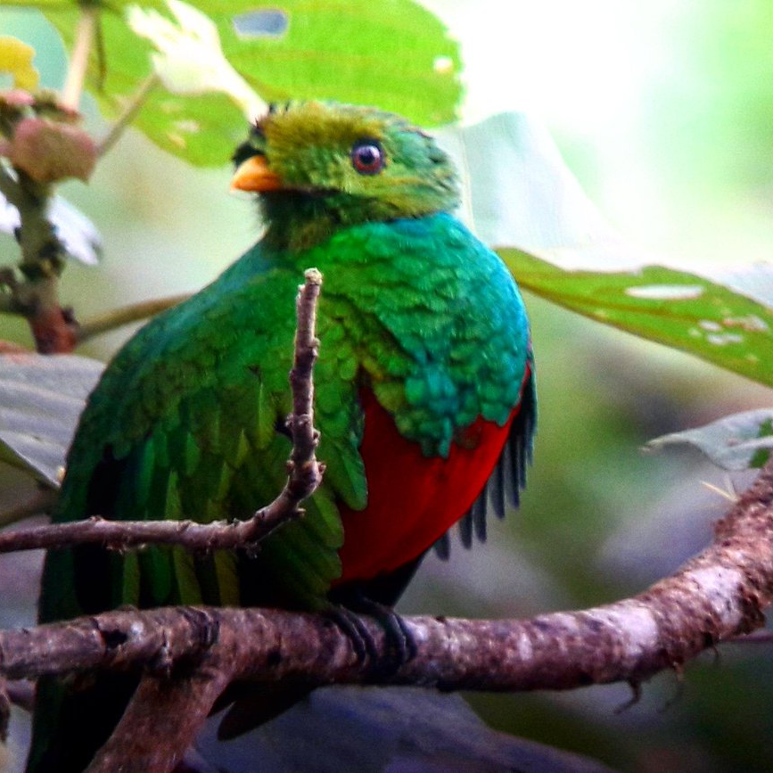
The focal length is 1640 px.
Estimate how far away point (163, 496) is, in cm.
42.2
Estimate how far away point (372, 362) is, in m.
0.430
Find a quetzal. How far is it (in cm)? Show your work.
Position in the image: (372, 401)
Endpoints: (35, 766), (452, 166)
Span in pixels = √((452 − 35)² + (766 − 166)²) = 731 px
Real span ≈ 19.5 cm
Depth = focal length × real span ÷ span in pixels = 1640 × 19.5 ÷ 731 = 43.7 cm
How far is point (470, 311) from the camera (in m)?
0.452
